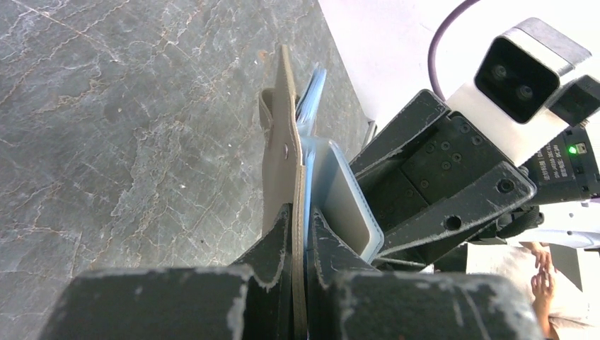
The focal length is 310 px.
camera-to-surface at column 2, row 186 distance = 6.5 inches
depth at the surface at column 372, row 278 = 1.3 inches
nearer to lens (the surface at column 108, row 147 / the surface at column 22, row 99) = The surface at column 22, row 99
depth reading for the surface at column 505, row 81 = 6.8 inches
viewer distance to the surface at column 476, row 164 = 7.1 inches
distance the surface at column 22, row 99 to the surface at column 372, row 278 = 9.1 inches
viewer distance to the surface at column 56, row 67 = 7.6 inches
